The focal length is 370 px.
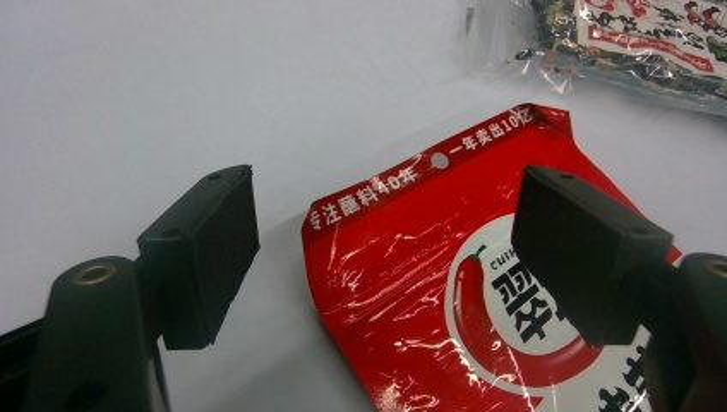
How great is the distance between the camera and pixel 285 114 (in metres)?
0.180

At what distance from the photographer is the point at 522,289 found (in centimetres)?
14.9

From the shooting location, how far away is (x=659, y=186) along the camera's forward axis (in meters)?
0.193

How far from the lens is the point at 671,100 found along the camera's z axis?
214 millimetres

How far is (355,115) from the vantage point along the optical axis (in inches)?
7.33

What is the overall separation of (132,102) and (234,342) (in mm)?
121

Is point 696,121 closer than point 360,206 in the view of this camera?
No

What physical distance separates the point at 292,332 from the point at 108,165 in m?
0.103

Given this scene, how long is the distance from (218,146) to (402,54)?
11.9 cm

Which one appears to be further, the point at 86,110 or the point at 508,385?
the point at 86,110

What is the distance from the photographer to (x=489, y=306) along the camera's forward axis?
0.141 metres

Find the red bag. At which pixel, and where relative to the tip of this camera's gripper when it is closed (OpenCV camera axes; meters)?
[429, 284], offset (0.020, 0.034, 0.032)

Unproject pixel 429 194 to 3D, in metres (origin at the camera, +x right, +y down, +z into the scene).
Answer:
(0.027, -0.005, 0.155)

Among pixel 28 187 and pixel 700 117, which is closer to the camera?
pixel 28 187

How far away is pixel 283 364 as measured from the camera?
12.4cm

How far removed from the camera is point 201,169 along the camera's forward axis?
0.157 m

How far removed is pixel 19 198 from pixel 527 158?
0.213m

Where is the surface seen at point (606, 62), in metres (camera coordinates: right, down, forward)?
(0.142, -0.084, 0.216)
